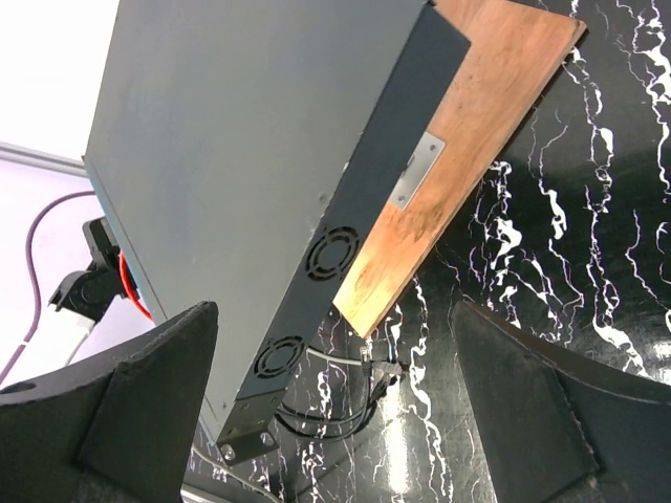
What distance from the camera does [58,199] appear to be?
0.876m

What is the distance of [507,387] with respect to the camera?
4.01 inches

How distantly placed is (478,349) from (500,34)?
47.5cm

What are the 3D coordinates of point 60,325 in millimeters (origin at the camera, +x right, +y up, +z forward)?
(-378, -94, 550)

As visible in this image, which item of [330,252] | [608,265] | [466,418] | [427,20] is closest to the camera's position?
[427,20]

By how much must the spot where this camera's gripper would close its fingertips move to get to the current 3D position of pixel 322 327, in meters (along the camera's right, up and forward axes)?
(-0.025, -0.091, 0.486)

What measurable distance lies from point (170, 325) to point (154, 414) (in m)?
0.026

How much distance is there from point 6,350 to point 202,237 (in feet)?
2.598

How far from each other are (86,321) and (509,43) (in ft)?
2.124

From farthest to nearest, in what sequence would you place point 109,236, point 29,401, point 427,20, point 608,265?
point 109,236 → point 608,265 → point 427,20 → point 29,401

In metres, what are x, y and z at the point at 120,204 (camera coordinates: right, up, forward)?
(-0.232, 0.054, 0.430)

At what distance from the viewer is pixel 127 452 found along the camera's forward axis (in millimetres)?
86

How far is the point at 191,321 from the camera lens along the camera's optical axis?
123 millimetres

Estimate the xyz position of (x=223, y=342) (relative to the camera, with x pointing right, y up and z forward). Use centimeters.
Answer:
(-7.6, -5.7, 27.1)

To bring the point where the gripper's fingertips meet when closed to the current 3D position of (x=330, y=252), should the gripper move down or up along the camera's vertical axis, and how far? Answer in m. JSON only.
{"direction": "up", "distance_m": 0.022}

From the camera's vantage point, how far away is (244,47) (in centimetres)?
27.0

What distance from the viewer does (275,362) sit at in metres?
0.262

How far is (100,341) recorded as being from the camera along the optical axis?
3.055 ft

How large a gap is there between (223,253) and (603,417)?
244mm

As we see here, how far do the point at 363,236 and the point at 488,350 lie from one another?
0.436 ft

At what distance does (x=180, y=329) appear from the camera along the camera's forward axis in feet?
0.376

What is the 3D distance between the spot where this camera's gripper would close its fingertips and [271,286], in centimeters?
9.5

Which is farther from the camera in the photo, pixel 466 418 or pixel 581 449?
pixel 466 418

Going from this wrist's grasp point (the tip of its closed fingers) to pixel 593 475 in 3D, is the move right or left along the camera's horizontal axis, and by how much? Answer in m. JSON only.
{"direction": "right", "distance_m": 0.045}

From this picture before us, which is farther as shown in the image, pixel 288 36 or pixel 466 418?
pixel 466 418

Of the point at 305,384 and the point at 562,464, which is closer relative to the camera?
the point at 562,464

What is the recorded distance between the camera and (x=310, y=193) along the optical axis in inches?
8.49
